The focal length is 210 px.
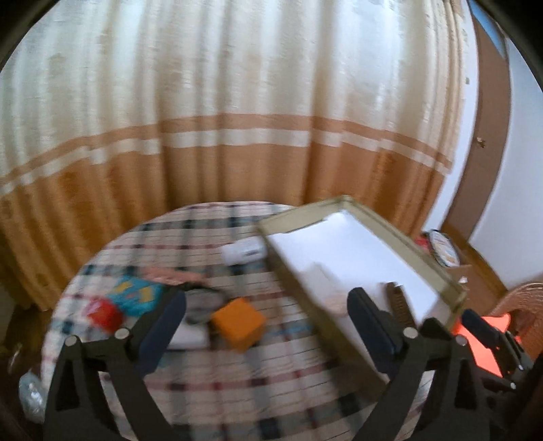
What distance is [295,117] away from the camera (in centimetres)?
35.7

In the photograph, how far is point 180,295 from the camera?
0.321 ft

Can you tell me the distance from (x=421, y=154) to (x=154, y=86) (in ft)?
2.342

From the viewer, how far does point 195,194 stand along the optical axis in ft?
1.489

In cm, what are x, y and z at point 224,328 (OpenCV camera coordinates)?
(-3.9, 9.2, 18.0)

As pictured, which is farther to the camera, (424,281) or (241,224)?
(241,224)

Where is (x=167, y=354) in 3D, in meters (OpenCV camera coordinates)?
(-0.107, 0.133, 0.179)

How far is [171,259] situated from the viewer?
0.292 m

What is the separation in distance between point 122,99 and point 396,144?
78.7 centimetres

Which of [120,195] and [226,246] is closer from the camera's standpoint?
[226,246]

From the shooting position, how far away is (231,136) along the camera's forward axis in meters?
0.376

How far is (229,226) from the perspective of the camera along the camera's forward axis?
36.3 centimetres

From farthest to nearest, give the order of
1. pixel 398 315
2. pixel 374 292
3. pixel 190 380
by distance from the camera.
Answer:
1. pixel 374 292
2. pixel 398 315
3. pixel 190 380

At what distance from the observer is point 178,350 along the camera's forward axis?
7.32 inches

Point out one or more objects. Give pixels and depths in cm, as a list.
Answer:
- round checked desk [217, 380]: 16.6 cm
- white bottle [243, 251]: 28.2 cm
- orange block [238, 322]: 18.6 cm
- blue packet [139, 295]: 20.2 cm

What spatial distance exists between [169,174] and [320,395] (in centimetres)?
48.5

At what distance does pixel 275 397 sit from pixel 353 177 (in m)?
0.577

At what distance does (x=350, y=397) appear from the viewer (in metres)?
0.151
